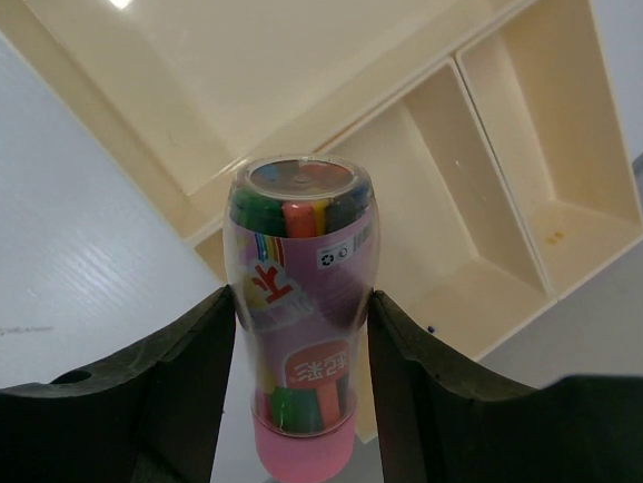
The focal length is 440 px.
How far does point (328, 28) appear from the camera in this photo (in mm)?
239

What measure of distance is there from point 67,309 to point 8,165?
0.090 meters

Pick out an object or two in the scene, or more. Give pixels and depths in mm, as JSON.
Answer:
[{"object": "pink cap", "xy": [306, 455], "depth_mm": 149}, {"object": "tray", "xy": [264, 46], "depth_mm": 235}]

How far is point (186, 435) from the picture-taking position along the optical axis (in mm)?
92

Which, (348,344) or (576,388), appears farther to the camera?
(348,344)

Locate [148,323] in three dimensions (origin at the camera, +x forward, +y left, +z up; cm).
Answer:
(27.9, 11.1, -5.3)

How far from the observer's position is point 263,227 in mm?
118

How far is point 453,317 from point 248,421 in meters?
0.171

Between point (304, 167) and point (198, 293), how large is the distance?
0.167 metres

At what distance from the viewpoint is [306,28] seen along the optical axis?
0.237 metres

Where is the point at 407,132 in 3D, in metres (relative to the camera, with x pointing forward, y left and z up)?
(0.279, -0.055, 0.069)

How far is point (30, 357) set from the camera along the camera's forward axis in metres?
0.267

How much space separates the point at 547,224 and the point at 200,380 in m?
0.283

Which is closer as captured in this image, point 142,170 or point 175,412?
point 175,412

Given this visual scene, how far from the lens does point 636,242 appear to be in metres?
0.261

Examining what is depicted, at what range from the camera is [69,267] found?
0.253 m

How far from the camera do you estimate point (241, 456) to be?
34.2 centimetres

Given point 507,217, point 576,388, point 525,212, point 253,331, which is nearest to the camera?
point 576,388
